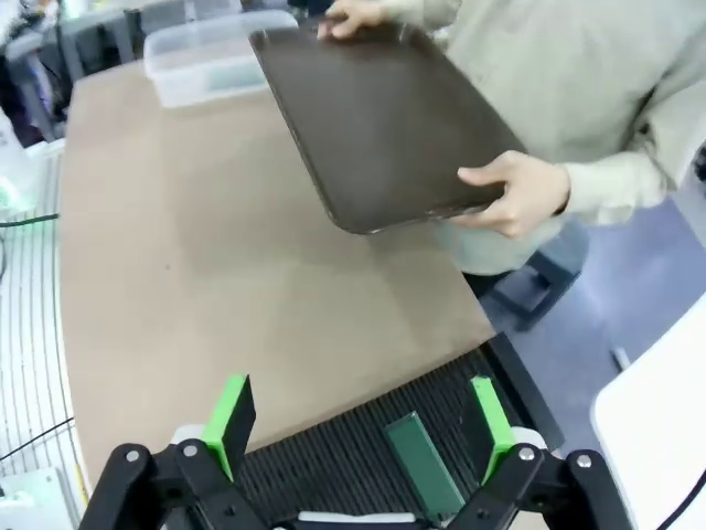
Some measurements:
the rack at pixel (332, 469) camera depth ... 419 millimetres
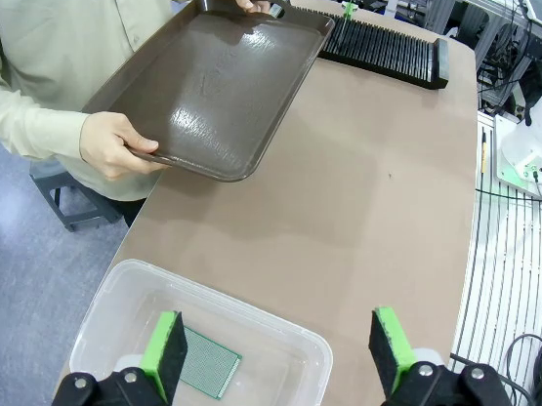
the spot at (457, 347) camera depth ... 624 millimetres
